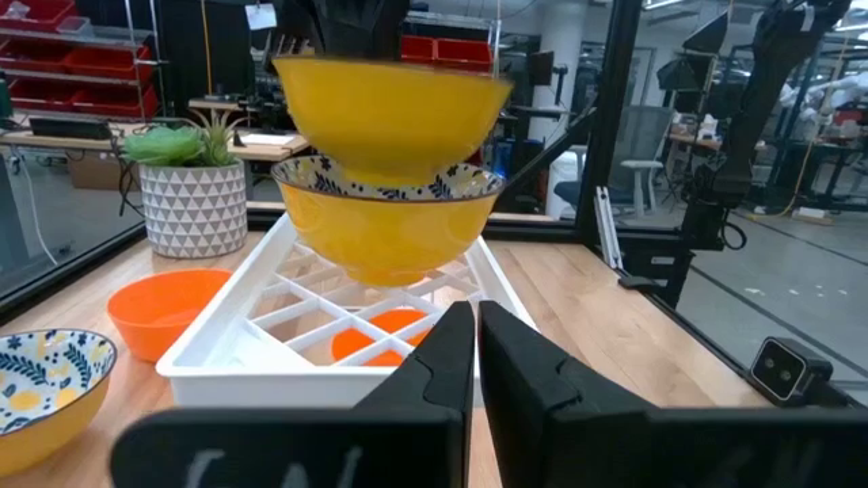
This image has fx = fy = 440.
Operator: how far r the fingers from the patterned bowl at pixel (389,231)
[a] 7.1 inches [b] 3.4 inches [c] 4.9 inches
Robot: b
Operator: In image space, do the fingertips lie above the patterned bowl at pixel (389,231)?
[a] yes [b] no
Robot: b
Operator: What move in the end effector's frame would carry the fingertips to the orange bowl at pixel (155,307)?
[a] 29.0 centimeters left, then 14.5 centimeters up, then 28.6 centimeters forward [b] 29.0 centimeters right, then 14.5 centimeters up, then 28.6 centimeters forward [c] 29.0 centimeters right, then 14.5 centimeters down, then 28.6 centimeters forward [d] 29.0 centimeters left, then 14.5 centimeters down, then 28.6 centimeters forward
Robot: d
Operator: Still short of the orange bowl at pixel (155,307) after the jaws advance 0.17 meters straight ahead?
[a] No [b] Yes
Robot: b
